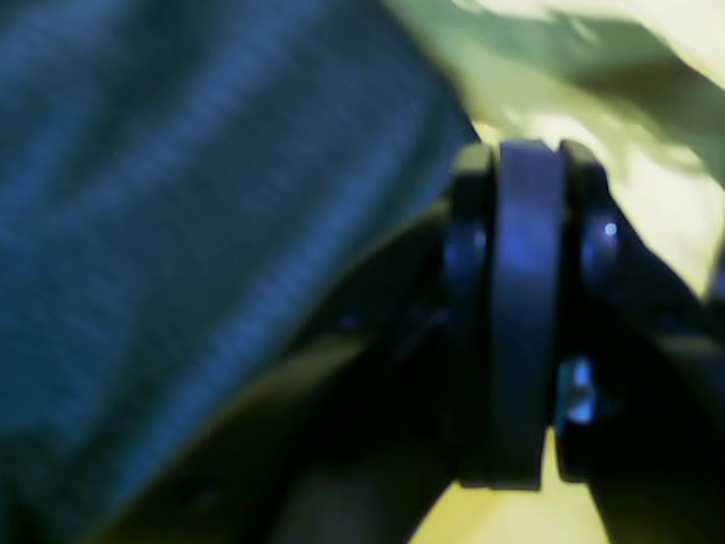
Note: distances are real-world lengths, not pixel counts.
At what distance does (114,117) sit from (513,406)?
15.3 cm

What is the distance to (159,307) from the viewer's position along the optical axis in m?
0.20

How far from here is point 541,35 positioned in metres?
0.39

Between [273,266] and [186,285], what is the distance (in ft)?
0.07

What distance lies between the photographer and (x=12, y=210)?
20.6 centimetres

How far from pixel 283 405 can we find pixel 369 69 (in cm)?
17.2

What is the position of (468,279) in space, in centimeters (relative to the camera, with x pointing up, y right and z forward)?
(0.0, 1.2, 9.5)

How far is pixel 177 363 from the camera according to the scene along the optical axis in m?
0.20

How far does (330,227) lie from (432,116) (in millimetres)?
47

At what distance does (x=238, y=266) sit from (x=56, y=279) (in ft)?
0.13

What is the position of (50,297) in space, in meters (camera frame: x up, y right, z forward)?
(-0.005, -0.070, 0.202)

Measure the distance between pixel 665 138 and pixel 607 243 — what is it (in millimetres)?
324

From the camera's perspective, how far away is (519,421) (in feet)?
0.33

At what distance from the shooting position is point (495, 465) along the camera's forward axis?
104 mm

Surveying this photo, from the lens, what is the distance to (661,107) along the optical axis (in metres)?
0.40

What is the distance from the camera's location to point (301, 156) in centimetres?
22.1

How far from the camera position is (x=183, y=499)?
6.7 cm

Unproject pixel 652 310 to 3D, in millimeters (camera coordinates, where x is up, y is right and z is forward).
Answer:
(-4, 31, 85)
